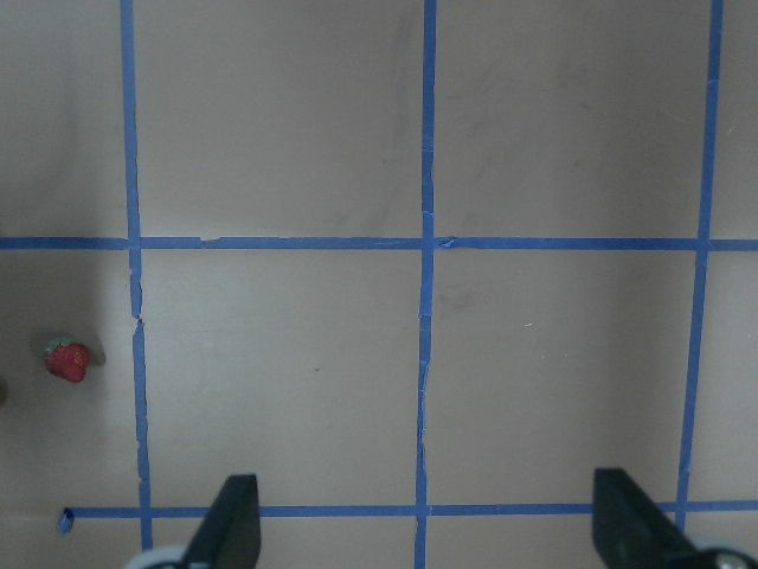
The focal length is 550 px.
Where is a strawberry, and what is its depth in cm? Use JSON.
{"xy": [66, 356], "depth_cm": 43.4}
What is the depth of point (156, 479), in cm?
47.8
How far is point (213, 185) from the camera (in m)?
0.449
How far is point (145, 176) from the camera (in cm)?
44.6
